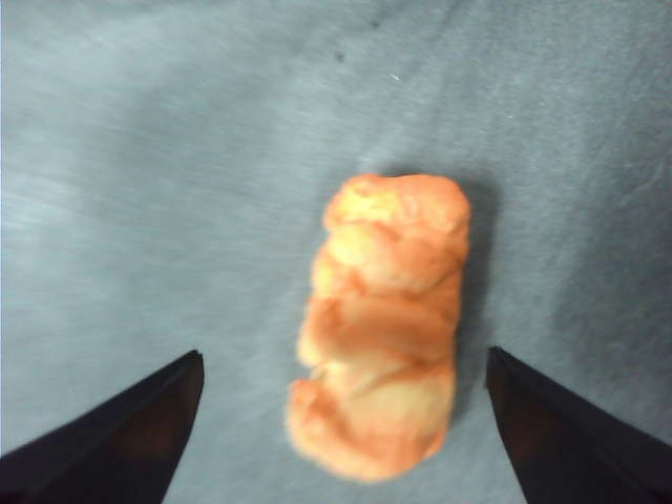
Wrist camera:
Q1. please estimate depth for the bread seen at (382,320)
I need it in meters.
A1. 0.165 meters.

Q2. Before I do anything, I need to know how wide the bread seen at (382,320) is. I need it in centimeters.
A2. 5.5 centimeters.

